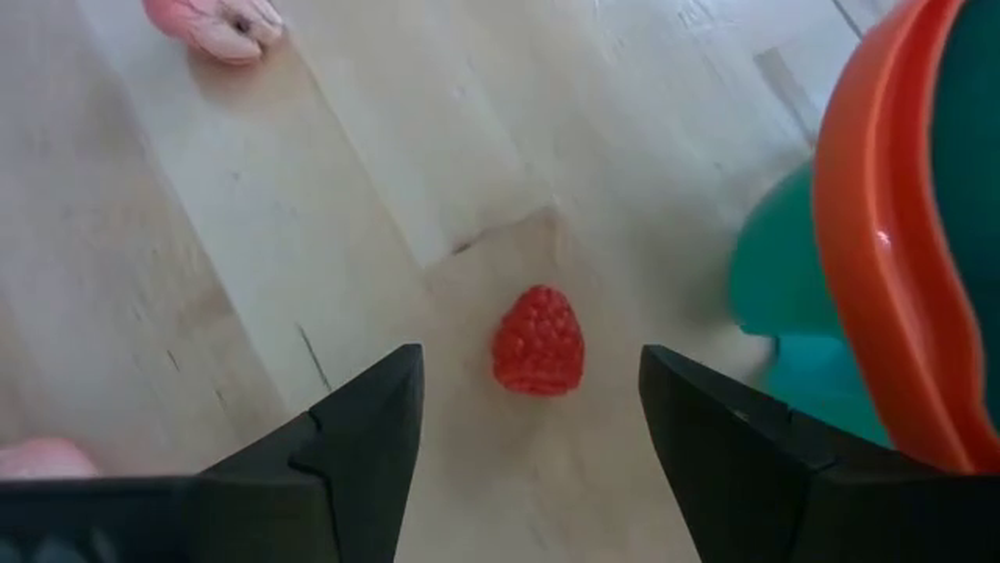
Tell me how wide the red fruit at [539, 337] is. Report lengths in mm. No need to be exact. -> 22
